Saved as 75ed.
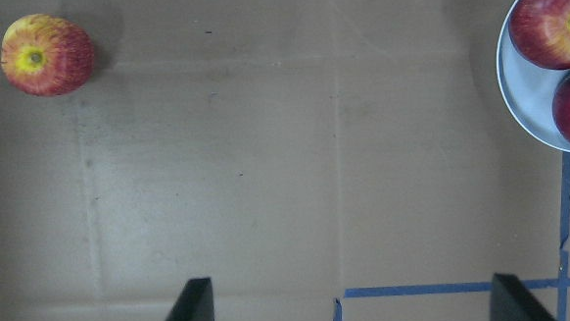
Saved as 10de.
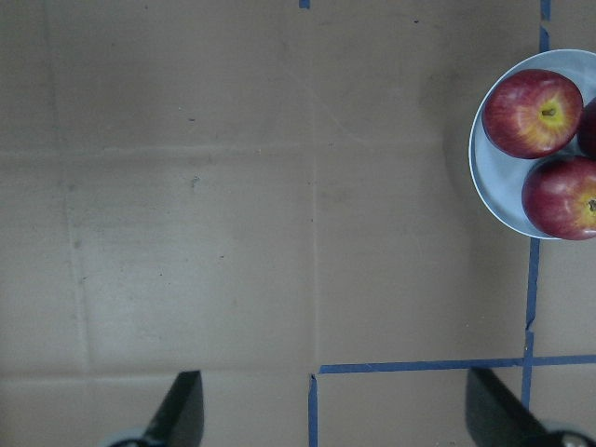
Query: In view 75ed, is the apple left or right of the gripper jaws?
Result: left
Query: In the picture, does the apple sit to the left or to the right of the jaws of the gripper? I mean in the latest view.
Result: right
